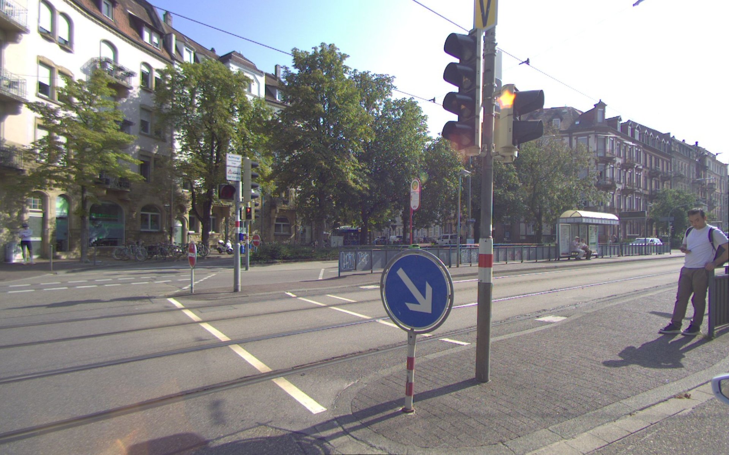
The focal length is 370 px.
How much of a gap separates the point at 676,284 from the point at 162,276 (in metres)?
13.8

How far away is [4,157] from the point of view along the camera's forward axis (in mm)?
18792

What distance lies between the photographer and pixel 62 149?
1866 cm

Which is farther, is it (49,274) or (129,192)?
(129,192)

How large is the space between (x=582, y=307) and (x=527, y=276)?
630 cm

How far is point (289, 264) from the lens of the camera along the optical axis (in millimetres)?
18488

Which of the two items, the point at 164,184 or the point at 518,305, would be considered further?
the point at 164,184

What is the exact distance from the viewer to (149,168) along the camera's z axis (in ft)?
84.0

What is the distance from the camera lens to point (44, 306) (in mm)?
7322

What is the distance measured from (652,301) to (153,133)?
1155 inches

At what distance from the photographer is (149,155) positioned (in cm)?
2894

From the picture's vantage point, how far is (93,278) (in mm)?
12073

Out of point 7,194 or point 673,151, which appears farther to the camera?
point 673,151

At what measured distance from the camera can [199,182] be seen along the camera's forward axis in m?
28.1

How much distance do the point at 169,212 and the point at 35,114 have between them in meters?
11.4

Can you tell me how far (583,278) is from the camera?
485 inches

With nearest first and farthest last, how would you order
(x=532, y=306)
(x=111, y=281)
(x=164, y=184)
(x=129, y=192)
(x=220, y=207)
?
(x=532, y=306) → (x=111, y=281) → (x=129, y=192) → (x=164, y=184) → (x=220, y=207)

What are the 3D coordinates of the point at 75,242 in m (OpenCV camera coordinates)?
(-18.03, 0.74, 23.12)

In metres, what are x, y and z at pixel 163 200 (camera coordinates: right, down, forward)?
(-14.63, -2.08, 26.85)

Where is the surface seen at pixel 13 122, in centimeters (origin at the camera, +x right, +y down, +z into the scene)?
(-1829, -538, 1933)

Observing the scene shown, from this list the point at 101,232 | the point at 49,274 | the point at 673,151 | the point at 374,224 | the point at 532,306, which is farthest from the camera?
the point at 673,151

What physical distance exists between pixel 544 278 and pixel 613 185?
5114 cm

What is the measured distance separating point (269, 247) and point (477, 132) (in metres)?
18.3
